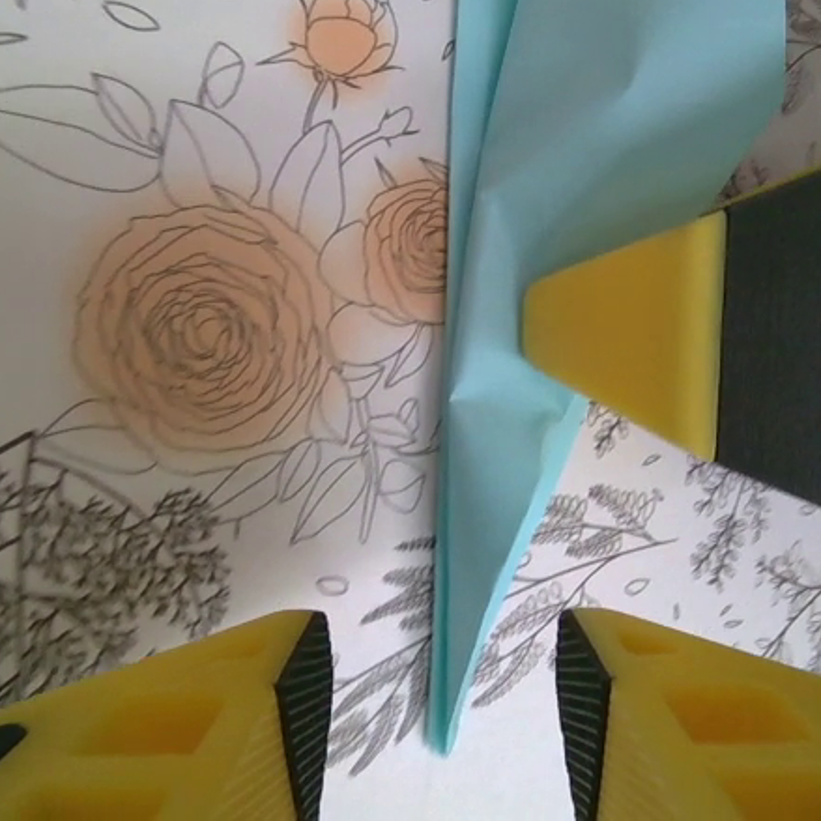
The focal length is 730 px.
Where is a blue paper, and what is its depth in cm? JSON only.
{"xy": [621, 45], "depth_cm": 11.7}
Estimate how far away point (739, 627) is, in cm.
17.4
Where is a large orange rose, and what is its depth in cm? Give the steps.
Position in the image: (206, 305)
Edge pixels: (202, 208), (202, 470)
Apparent size = 470 − 208 = 262 px
True size ≈ 4.0 cm
Depth = focal length × true size / apparent size = 730 × 4.0 / 262 = 11.1 cm
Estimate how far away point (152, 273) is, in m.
0.109
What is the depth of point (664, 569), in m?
0.161
